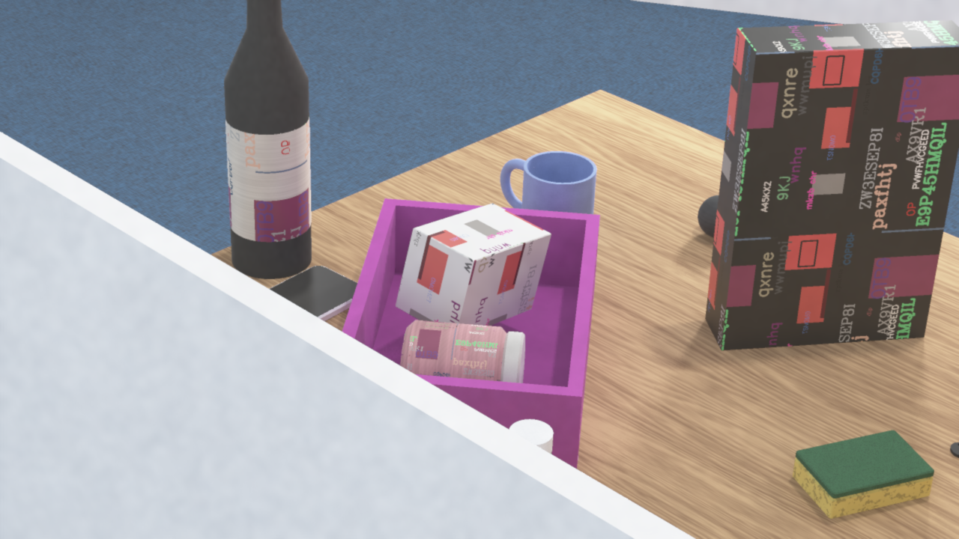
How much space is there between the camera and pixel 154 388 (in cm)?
108.3

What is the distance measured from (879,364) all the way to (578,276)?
0.286 meters

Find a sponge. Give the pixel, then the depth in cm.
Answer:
(862, 474), 141.7 cm

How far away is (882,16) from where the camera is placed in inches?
175.05

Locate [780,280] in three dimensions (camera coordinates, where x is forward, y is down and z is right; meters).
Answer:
(1.586, 0.009, 0.263)

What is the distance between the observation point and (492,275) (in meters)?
1.532

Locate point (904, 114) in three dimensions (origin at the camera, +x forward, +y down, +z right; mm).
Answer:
(1521, -130, 356)

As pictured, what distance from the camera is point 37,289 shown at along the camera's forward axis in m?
1.147

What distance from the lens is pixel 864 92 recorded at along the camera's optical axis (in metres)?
1.505

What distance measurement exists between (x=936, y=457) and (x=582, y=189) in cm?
43.0

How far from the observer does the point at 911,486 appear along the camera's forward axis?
1423 millimetres

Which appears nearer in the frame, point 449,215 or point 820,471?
point 820,471

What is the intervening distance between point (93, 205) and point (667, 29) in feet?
11.329

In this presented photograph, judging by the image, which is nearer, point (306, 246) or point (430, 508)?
point (430, 508)

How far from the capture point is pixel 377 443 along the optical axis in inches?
36.86

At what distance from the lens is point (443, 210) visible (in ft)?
5.483

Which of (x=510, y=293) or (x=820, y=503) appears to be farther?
(x=510, y=293)

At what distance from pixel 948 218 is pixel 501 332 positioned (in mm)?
2323
